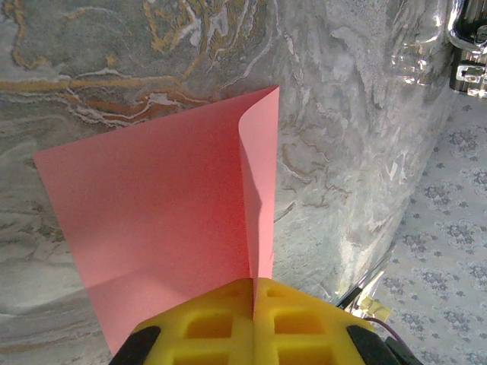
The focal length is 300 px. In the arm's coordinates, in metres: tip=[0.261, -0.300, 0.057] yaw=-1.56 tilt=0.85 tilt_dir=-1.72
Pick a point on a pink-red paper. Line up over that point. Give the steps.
Pink-red paper: at (163, 201)
Where the gripper would land: (174, 236)
Gap right in the picture ≈ -0.002 m
Gap up in the picture ≈ 0.017 m
Picture right, in the arm's axes = (cos(yaw), sin(yaw)) = (cos(-1.56), sin(-1.56)) = (0.011, -1.000)
Picture up, in the arm's axes = (-sin(yaw), cos(yaw)) = (1.000, 0.011)
Move = gap right × picture right + gap up × picture up = -0.002 × (0.011, -1.000) + 0.017 × (1.000, 0.011) = (0.017, 0.002) m
Target = tip + move = (0.261, -0.300) + (0.017, 0.002) = (0.278, -0.298) m
Distance to move = √(0.017² + 0.002²) = 0.017 m
Lined up to begin with (within 0.02 m)? 0.017 < 0.02, so yes
